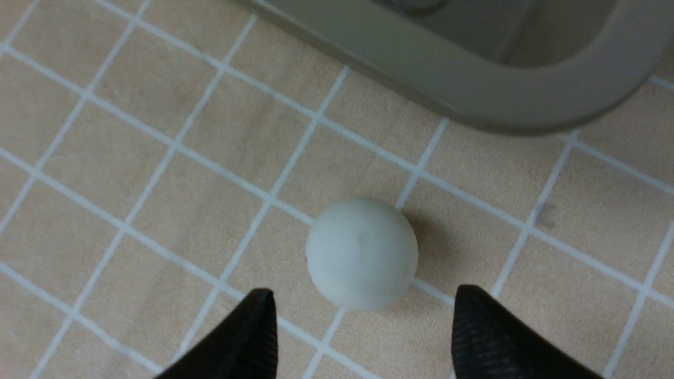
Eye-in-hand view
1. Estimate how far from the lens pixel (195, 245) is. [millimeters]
194 mm
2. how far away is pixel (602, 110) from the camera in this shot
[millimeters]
103 mm
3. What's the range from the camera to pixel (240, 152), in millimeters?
200 mm
